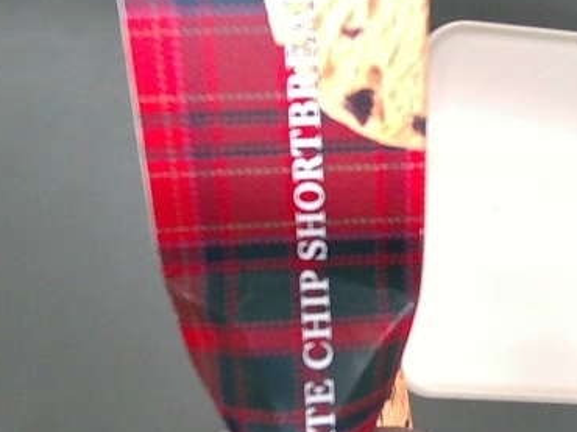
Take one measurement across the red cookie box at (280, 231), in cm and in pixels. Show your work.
Actual span ≈ 3.7 cm
Endpoints: (153, 231), (421, 231)
Span in pixels = 421 - 153 = 268 px
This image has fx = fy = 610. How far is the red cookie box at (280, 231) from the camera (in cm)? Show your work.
Distance = focal length · actual span / span in pixels = 610 · 3.7 / 268 = 8.4 cm
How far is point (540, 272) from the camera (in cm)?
44.2
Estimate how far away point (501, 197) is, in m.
0.434
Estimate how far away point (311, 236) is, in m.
0.085
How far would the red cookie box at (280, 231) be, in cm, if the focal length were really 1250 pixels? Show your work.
Distance = focal length · actual span / span in pixels = 1250 · 3.7 / 268 = 17.3 cm
